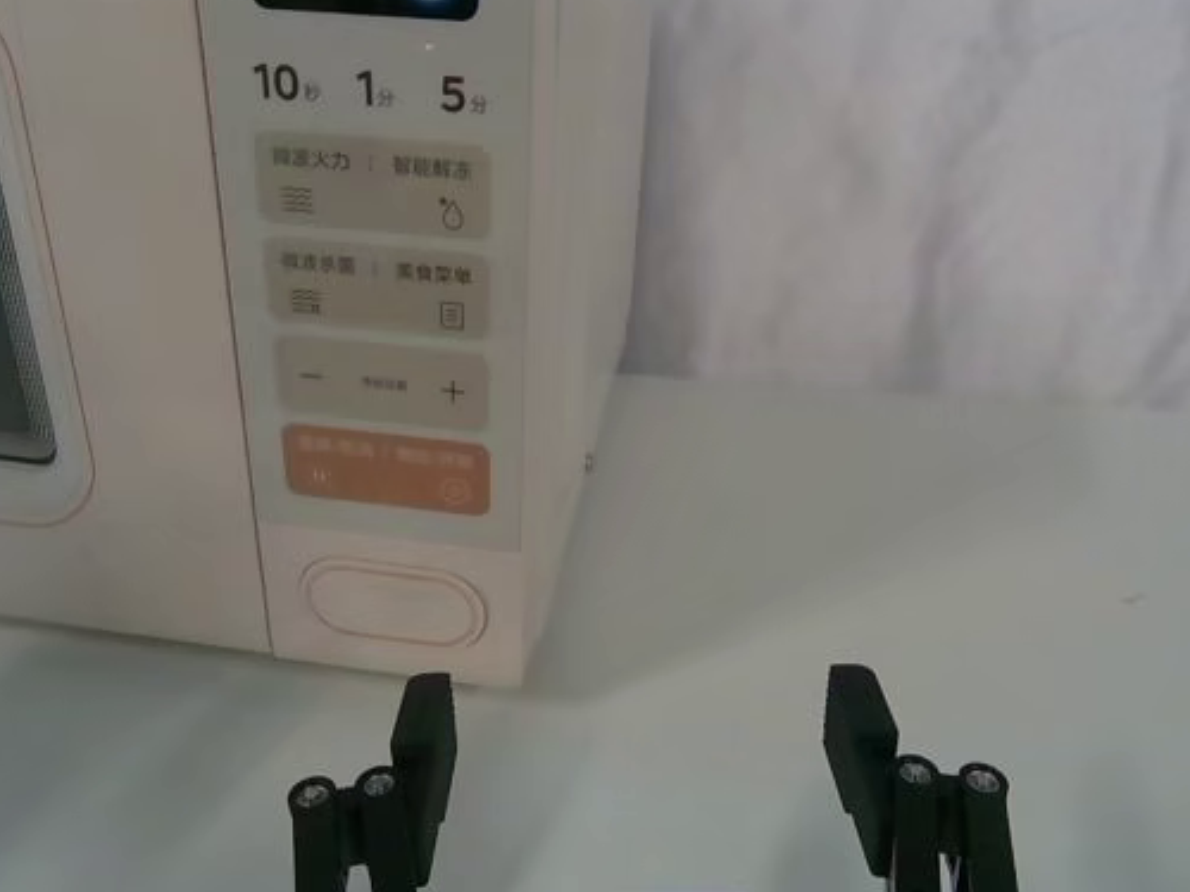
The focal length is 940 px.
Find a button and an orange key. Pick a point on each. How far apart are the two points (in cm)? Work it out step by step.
Button: at (389, 602), depth ≈ 28.0 cm
Orange key: at (389, 469), depth ≈ 25.9 cm
Offset across the image ≈ 4.2 cm
Depth offset = 28.0 − 25.9 = 2.1 cm
Straight-line distance = √(offset across the image² + depth offset²) = √(4.2² + 2.1²) = 4.7 cm
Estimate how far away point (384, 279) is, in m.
0.23
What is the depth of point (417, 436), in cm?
25.3
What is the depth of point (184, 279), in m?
0.24
